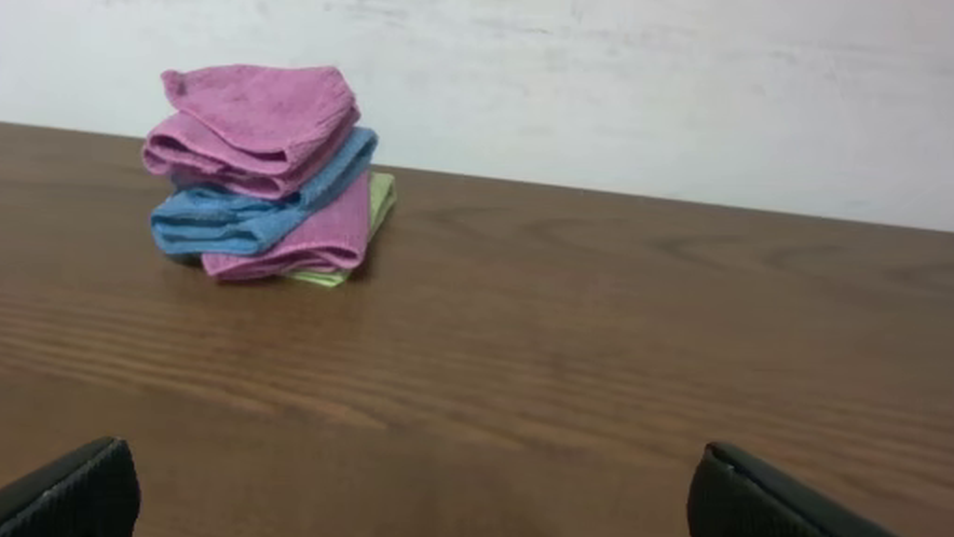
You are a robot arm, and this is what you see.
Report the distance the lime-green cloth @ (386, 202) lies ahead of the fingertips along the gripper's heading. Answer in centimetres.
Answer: 42.6
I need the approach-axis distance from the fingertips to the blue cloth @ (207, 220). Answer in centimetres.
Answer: 30.3
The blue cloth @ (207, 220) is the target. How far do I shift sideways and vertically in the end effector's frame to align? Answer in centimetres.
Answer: left by 13.5 / down by 8.3
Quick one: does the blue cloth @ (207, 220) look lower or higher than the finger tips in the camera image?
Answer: higher
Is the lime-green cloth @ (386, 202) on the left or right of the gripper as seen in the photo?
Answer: left
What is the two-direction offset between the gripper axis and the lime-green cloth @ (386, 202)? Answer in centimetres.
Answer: left by 2.0 / down by 11.7
